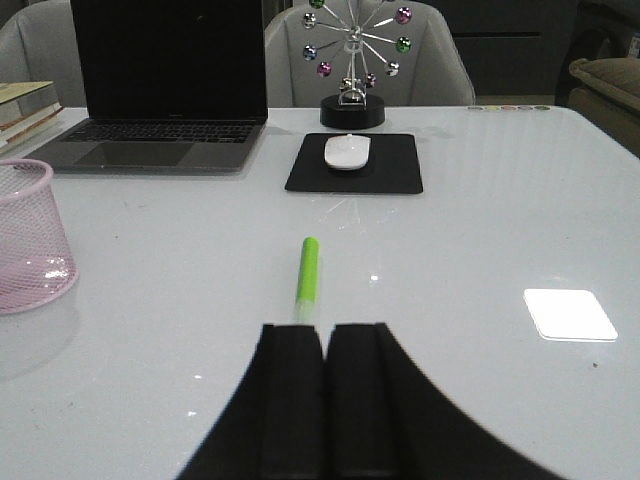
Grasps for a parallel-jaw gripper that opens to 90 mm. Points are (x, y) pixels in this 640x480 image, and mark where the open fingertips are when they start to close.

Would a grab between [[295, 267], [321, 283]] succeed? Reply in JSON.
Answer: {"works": false, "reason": "slips"}

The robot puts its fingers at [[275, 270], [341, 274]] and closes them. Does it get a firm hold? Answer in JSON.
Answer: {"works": true}

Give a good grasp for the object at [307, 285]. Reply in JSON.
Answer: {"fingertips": [[287, 274], [329, 274]]}

